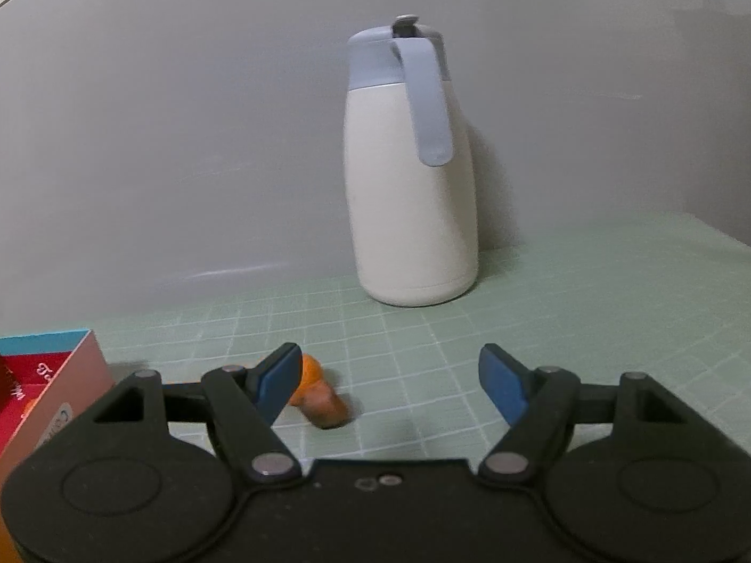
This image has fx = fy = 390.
(1) Hey, how wide's the jug?
Solution: 119 millimetres
(2) Please report the distance between the lens and the jug.
Solution: 350 millimetres
